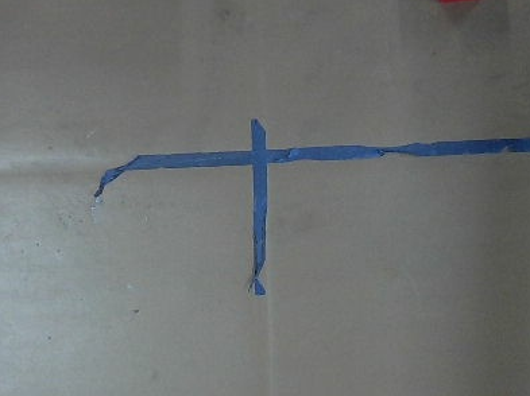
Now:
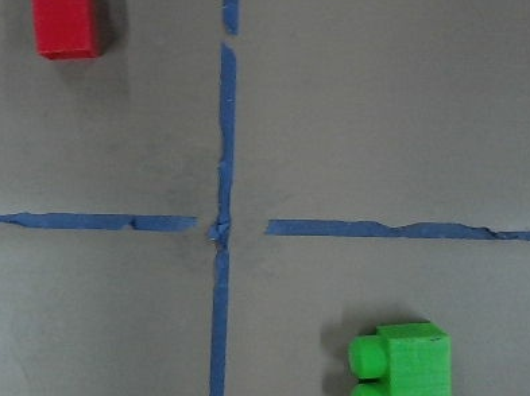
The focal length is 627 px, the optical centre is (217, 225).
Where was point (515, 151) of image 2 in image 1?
out of view
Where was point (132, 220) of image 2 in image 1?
[511, 143]
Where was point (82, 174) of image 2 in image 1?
[466, 104]
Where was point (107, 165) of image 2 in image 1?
[488, 94]
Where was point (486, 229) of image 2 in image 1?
out of view
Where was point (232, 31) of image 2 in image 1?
out of view
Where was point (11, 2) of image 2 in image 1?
out of view
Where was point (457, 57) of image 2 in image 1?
out of view
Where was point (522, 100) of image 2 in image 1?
out of view
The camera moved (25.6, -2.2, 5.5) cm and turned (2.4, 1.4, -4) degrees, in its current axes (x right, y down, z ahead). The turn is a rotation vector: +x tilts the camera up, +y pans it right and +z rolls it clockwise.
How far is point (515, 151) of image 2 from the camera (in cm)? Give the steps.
Same point in image 1: out of view, so can't triangulate
Depth by eye: about 40.2 cm
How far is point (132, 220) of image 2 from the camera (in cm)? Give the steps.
Same point in image 1: (511, 143)
Lens distortion: small
Without the rotation = (511, 143) rotated by (-2.4, -1.4, 4) degrees = (495, 190)
Parallax in x = 495 - 132 = 363 px
Pixels from centre = 495 - 217 = 278 px
Depth = (focal length * move right - pixels from centre * move ahead) / parallax = (627 * 25.6 - 278 * 5.5) / 363 = (16051.2 - 1529) / 363 = 14522.2 / 363 = 40.0 cm
